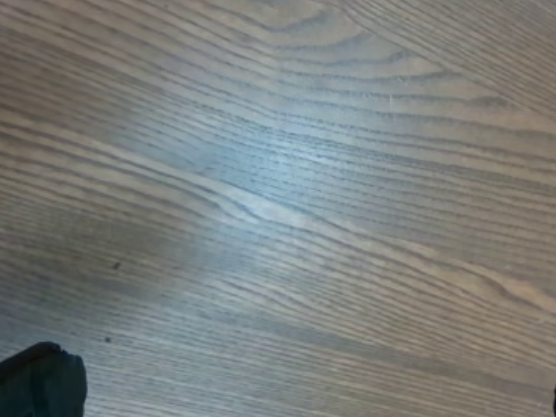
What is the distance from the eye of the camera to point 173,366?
0.306 metres

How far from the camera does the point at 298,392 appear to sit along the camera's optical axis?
1.080 ft

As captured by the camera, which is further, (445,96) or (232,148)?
(445,96)

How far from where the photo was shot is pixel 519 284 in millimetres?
368

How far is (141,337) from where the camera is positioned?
11.81 inches

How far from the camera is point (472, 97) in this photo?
34.4cm

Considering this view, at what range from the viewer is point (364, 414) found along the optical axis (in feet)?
1.126

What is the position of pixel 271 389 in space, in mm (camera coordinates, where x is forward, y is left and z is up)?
(324, 3, -114)

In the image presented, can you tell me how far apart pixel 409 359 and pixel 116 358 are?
0.190 meters

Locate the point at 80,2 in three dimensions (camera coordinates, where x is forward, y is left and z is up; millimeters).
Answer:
(276, 105, 110)

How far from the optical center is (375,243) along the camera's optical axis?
334mm

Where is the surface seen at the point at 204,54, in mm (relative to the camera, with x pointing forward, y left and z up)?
(295, 42, 89)

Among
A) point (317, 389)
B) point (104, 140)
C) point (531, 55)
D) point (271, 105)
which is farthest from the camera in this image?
point (531, 55)

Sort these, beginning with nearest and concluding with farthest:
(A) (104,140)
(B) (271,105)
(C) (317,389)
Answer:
(A) (104,140) → (B) (271,105) → (C) (317,389)

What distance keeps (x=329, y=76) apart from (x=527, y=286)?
0.710 feet

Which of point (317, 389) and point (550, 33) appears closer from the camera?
point (317, 389)

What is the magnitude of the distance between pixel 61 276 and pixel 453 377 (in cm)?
26.8

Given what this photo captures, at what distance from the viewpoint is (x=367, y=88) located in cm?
32.3

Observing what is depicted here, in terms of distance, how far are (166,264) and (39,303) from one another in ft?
0.226

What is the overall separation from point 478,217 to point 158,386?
9.39 inches

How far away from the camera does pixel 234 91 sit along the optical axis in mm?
301

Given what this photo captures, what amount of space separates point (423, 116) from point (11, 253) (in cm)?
25.9
